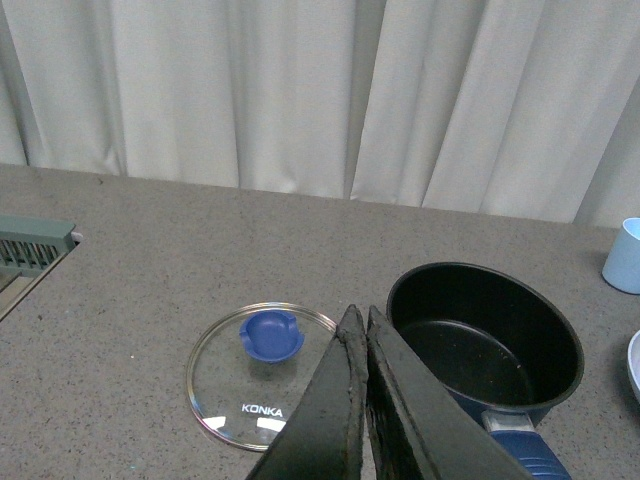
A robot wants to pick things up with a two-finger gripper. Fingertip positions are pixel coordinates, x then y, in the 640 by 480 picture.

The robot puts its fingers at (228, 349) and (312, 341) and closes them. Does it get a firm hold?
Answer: Yes

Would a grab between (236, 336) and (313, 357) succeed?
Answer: Yes

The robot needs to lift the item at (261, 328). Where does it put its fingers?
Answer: [[229, 355], [313, 353]]

